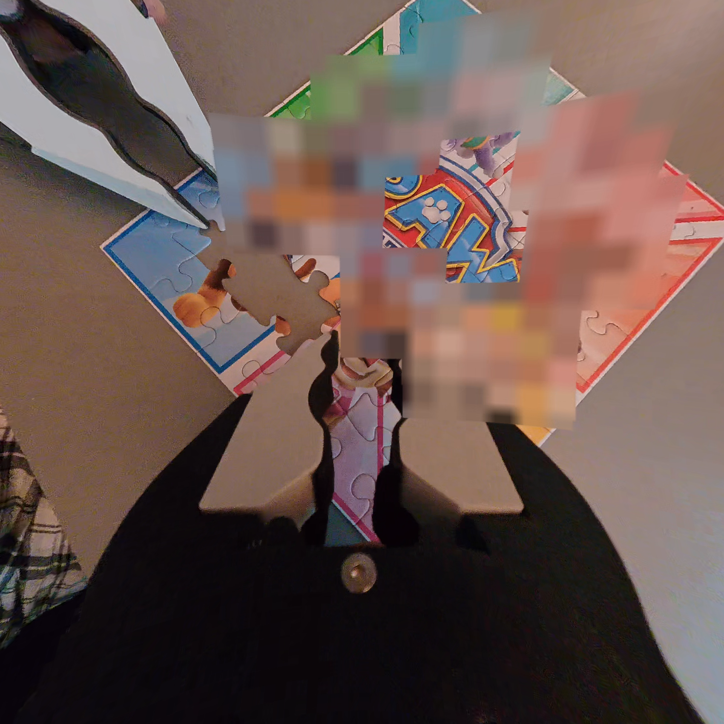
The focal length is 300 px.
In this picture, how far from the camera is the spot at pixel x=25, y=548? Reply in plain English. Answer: Approximately 24.1 cm.
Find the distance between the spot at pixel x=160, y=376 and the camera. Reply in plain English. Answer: Roughly 15.3 cm from the viewpoint.
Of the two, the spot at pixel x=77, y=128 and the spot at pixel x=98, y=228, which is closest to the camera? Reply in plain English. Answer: Should be the spot at pixel x=77, y=128.
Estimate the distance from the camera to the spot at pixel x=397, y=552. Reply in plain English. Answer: That's 5.2 cm.
